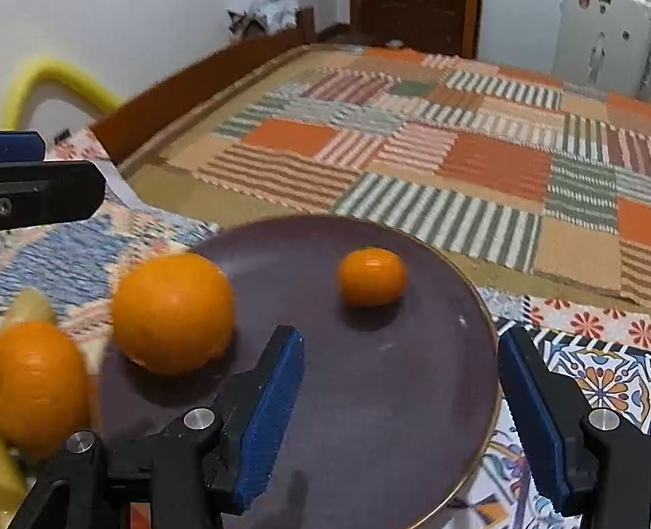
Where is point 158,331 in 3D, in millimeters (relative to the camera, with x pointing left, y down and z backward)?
(72, 29, -171)

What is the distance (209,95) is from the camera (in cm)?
95.1

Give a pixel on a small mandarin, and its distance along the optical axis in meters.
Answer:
[372, 276], 0.203 meters

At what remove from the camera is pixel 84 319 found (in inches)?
9.86

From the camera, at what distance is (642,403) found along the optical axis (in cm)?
16.4

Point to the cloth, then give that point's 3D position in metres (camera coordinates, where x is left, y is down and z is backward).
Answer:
[608,383], at (-0.142, 0.065, -0.177)

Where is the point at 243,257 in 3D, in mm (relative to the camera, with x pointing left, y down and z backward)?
(49, -4, -252)

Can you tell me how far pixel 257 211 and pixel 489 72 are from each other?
78.1 cm

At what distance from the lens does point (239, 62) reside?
1.008 m

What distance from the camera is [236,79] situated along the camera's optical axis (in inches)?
40.15

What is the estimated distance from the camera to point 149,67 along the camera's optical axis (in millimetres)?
1407

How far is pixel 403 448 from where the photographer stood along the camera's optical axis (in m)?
0.162

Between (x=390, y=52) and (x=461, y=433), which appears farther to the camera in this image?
(x=390, y=52)

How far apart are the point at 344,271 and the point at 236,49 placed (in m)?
0.975

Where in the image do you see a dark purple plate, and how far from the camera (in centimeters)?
[382, 438], 17.0 centimeters

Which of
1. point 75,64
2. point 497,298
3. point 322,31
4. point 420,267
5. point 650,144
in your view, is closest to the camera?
point 420,267

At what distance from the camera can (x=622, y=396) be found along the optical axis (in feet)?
0.557

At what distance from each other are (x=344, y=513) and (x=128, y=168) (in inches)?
31.21

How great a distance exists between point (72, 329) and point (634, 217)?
72.3 centimetres

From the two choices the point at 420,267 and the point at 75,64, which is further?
the point at 75,64
